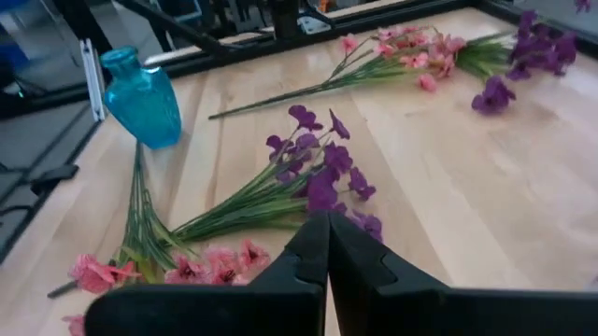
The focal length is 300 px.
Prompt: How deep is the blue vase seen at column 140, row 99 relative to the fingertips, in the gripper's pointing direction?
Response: Around 27.8cm.

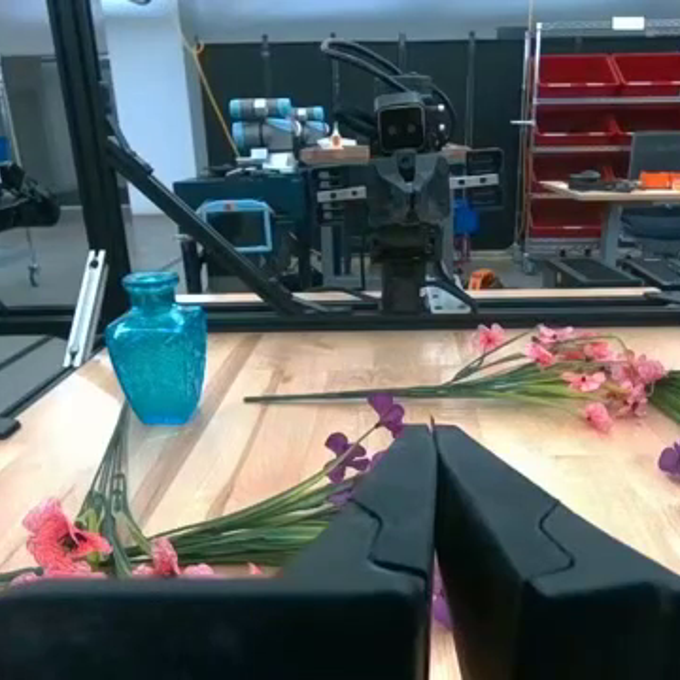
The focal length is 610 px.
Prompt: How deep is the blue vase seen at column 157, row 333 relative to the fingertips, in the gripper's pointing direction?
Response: Around 37.0cm.

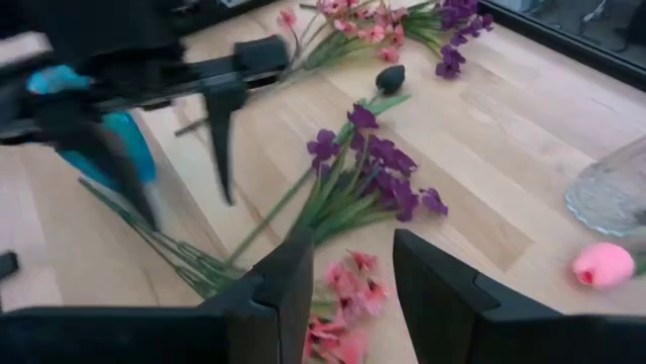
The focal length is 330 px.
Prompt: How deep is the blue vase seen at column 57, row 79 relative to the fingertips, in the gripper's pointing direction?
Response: Around 13.6cm.

